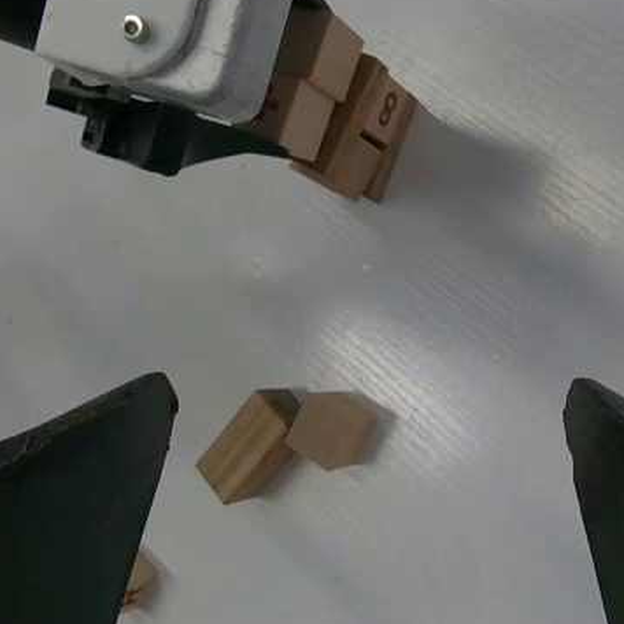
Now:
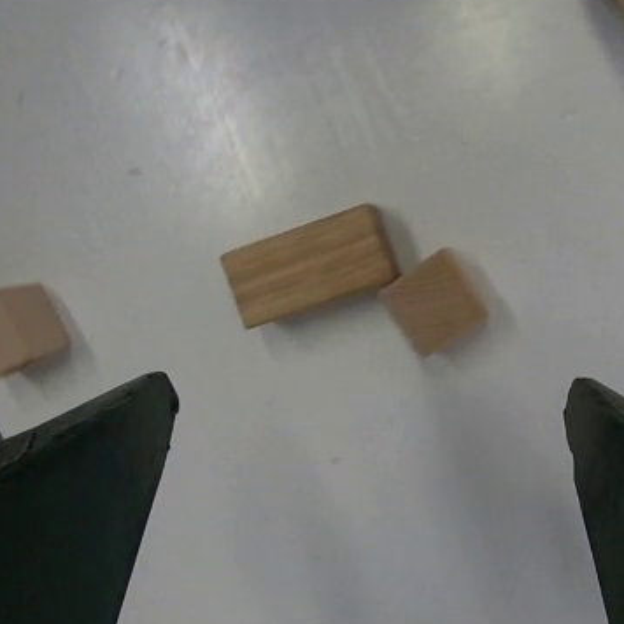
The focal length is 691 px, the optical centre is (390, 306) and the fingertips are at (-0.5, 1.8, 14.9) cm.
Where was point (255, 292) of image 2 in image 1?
[220, 478]
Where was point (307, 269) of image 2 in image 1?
[241, 447]
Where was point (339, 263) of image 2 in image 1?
[255, 434]
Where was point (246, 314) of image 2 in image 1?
[221, 495]
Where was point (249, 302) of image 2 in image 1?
[219, 486]
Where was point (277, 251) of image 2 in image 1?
[222, 445]
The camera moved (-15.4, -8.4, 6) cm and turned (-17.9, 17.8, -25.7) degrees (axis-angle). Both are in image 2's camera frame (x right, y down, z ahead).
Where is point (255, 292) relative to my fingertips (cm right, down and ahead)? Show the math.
In image 1: (220, 478)
Lens distortion: small
Without the rotation = (220, 478) rotated by (17.9, -17.8, 25.7) degrees = (-45, 118)
Disparity in x = -45 - 255 = -300 px
Pixels from centre = -45 - 390 = -435 px
Depth = (focal length * move right - pixels from centre * move ahead) / disparity = (691 * (-15.4) - (-435) * 6) / (-300) = (-10641.4 - (-2610)) / (-300) = -8031.4 / (-300) = 26.8 cm
Right of the camera = (x - centre x) * depth / focal length = (255 - 390) * 26.8 / 691 = -5.2 cm
Down from the camera = (y - centre y) * depth / focal length = (292 - 306) * 26.8 / 691 = -0.5 cm
Offset = (right, down, depth) - fingertips = (-5.2, -0.5, 26.8) - (-0.5, 1.8, 14.9) = (-4.7, -2.3, 11.9) cm
Between the fingers? no
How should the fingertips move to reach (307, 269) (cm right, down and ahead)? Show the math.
In image 1: (241, 447)
Lens distortion: small
Without the rotation = (241, 447) rotated by (17.9, -17.8, 25.7) degrees = (-7, 96)
Disparity in x = -7 - 307 = -314 px
Pixels from centre = -7 - 390 = -397 px
Depth = (focal length * move right - pixels from centre * move ahead) / disparity = (691 * (-15.4) - (-397) * 6) / (-314) = (-10641.4 - (-2382)) / (-314) = -8259.4 / (-314) = 26.3 cm
Right of the camera = (x - centre x) * depth / focal length = (307 - 390) * 26.3 / 691 = -3.2 cm
Down from the camera = (y - centre y) * depth / focal length = (269 - 306) * 26.3 / 691 = -1.4 cm
Offset = (right, down, depth) - fingertips = (-3.2, -1.4, 26.3) - (-0.5, 1.8, 14.9) = (-2.7, -3.2, 11.4) cm
Between the fingers? no
